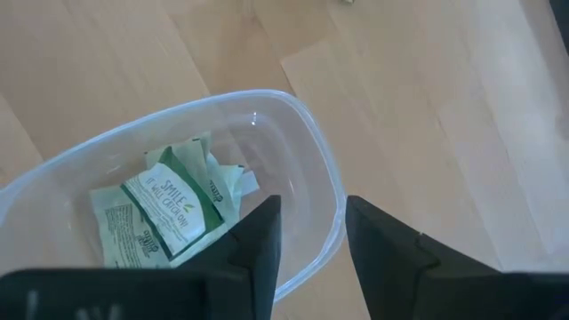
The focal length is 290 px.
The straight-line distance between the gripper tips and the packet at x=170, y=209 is 3.1 in.
